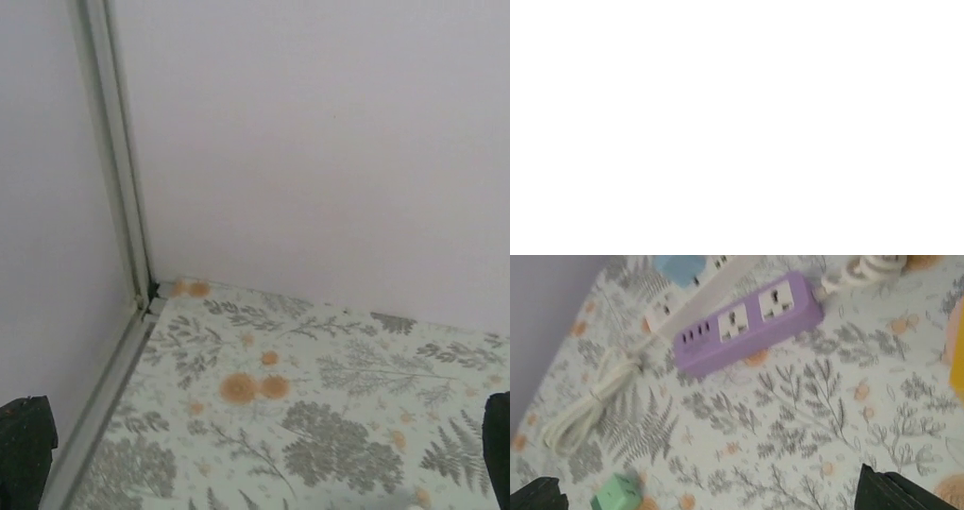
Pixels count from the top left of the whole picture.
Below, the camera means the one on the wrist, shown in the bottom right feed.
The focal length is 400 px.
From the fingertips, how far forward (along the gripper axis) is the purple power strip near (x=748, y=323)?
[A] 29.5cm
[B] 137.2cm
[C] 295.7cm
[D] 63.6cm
A
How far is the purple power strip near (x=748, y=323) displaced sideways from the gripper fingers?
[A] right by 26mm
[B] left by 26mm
A
